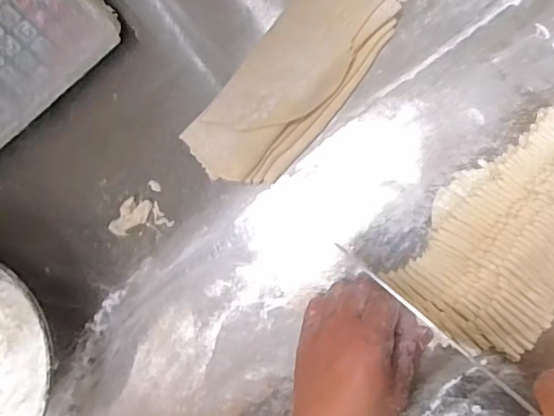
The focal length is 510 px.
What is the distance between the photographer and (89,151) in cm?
50.6

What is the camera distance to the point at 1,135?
49.1cm

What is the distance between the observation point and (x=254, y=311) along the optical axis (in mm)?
474

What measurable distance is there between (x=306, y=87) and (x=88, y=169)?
22.8 cm

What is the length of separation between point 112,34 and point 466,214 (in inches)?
13.81

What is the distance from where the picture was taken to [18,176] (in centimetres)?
51.7

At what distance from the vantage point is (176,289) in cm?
49.3

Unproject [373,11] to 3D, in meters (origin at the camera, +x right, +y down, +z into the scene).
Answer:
(0.083, -0.169, 0.418)

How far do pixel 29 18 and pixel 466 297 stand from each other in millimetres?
440

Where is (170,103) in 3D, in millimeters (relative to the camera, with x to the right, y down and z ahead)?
(-103, -104, 505)

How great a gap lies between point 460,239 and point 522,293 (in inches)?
2.49

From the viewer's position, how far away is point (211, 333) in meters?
0.48

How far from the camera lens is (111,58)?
1.639ft

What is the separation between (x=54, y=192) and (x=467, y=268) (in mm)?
387

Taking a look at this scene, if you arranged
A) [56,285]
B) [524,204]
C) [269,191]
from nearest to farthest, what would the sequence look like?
[524,204] < [269,191] < [56,285]

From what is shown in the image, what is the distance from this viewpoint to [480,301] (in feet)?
1.31

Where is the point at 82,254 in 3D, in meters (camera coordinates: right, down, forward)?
(-0.181, 0.042, 0.507)

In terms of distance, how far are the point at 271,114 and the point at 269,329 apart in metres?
0.19

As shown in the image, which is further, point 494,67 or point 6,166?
point 6,166

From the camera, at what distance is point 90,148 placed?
50.5cm

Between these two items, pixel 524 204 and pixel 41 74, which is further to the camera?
pixel 41 74

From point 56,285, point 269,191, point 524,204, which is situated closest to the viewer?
point 524,204

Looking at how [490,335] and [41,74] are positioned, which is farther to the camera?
[41,74]
